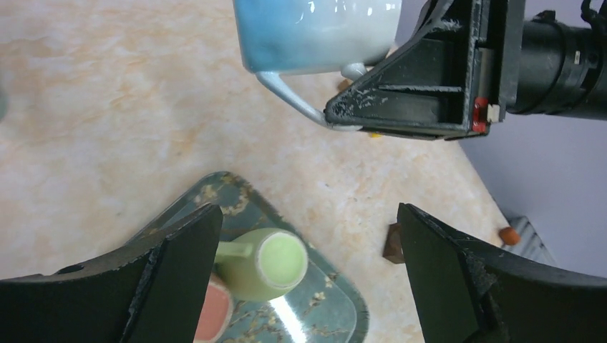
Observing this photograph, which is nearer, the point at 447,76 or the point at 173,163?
the point at 447,76

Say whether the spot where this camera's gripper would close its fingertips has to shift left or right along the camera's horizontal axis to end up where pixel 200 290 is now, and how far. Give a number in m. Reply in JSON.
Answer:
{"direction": "left", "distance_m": 0.042}

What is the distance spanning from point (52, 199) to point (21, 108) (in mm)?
108

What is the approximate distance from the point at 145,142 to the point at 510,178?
2.469 ft

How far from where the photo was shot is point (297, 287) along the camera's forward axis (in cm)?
41.4

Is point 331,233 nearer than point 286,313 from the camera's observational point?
No

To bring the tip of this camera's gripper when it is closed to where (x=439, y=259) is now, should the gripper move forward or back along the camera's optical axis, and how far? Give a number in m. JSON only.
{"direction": "back", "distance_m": 0.046}

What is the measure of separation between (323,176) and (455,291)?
40.8cm

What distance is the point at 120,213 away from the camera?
350mm

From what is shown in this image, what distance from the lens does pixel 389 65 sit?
18.4 cm

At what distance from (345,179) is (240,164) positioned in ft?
0.584

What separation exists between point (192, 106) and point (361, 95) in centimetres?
31.8

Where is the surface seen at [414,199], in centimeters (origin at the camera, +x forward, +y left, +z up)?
(57.7, -19.9, -5.1)

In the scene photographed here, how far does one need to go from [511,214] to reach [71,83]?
0.892m

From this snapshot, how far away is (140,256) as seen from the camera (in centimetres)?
8.3

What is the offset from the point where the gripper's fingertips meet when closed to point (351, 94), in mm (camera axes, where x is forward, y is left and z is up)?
(36, -26, 65)

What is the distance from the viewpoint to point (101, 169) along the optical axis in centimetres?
35.5

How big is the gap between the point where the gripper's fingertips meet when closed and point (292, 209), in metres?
0.307

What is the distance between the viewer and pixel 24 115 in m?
0.337

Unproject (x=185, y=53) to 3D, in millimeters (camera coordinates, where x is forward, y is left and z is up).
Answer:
(453, 181, 174)

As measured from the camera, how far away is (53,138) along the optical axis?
0.342 meters

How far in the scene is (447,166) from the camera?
65.3 cm

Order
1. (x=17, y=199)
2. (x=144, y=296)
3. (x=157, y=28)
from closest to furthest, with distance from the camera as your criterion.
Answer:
(x=144, y=296)
(x=17, y=199)
(x=157, y=28)

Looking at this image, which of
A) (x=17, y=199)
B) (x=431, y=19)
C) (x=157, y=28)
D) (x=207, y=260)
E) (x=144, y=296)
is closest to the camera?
(x=144, y=296)

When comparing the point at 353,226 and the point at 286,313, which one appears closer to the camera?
the point at 286,313

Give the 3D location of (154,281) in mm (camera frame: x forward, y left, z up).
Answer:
(85, 43, -30)

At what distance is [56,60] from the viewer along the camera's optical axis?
36.9 cm
